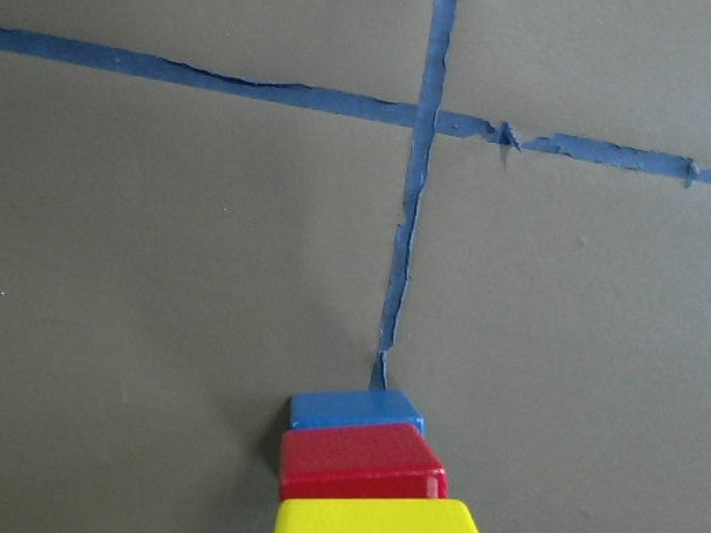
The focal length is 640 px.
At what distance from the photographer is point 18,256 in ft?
0.876

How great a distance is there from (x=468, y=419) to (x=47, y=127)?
223mm

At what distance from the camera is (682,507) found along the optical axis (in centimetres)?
30.3

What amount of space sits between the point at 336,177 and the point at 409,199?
3.4 cm

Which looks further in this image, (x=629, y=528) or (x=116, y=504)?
(x=629, y=528)

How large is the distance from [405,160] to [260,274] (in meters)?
0.081

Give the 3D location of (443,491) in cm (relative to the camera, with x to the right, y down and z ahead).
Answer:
(2.6, 6.6, 18.7)

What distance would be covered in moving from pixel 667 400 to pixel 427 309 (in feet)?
0.402

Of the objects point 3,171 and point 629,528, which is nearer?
point 3,171

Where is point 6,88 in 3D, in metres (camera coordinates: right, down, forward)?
(-0.146, -0.074, 0.265)

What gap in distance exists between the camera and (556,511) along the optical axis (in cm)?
29.6

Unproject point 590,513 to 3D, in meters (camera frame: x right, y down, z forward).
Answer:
(0.110, 0.115, 0.298)

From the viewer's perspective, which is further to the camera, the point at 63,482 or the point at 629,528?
the point at 629,528

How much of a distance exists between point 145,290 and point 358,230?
96 mm

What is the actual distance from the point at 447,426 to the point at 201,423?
0.110m

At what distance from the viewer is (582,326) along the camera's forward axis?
296 millimetres

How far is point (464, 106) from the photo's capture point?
0.288 m

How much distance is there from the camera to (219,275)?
277 mm

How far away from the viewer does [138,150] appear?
10.71 inches

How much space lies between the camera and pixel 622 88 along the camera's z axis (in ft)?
0.970

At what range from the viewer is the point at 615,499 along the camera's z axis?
29.9cm
